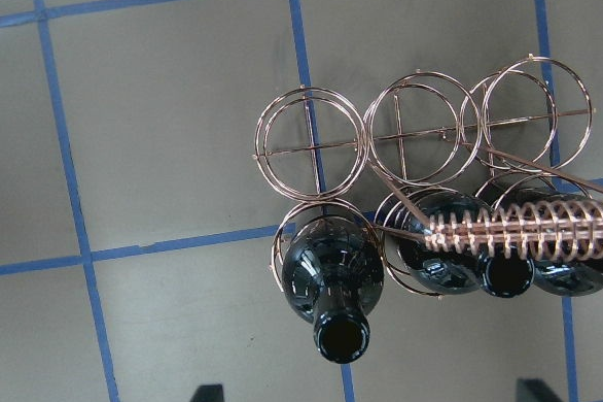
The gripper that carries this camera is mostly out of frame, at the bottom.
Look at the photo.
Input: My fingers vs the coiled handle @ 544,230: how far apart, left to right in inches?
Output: right: 2.4 in
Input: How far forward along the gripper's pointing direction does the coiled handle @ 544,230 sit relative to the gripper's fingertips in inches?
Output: about 0.4 in
